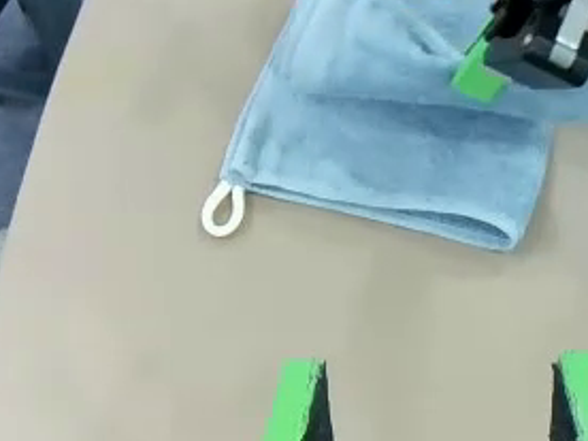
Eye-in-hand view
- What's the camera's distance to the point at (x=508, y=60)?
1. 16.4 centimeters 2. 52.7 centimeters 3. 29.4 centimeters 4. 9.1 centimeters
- 3.
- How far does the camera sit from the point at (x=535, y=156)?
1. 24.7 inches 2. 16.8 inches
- 2.
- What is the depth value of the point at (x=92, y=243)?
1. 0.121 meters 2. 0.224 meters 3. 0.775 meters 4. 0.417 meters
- 4.
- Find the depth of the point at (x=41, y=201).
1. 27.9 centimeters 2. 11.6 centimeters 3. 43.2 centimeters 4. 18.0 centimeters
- 3.
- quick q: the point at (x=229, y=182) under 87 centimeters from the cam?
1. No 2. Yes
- 2.
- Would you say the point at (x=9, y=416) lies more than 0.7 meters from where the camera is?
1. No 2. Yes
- 1.
